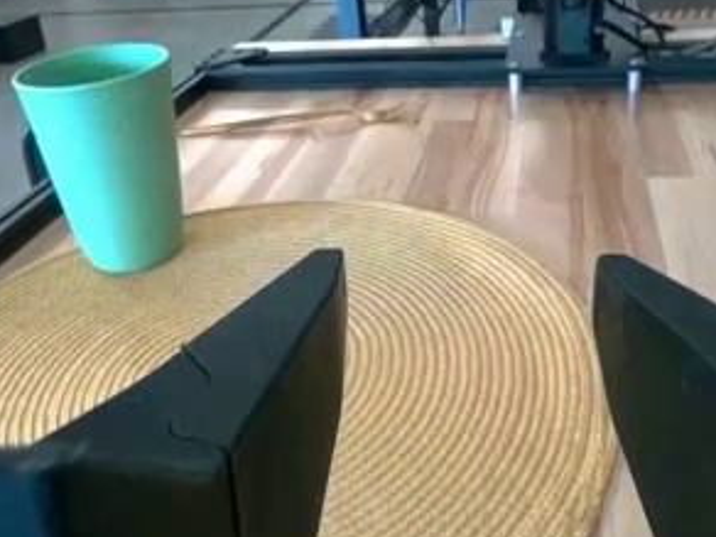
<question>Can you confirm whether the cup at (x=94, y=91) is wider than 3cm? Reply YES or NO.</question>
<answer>YES.</answer>
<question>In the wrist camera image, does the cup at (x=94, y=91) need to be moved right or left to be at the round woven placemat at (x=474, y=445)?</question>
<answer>right</answer>
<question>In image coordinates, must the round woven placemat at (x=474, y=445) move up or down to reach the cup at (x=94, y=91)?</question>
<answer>up</answer>
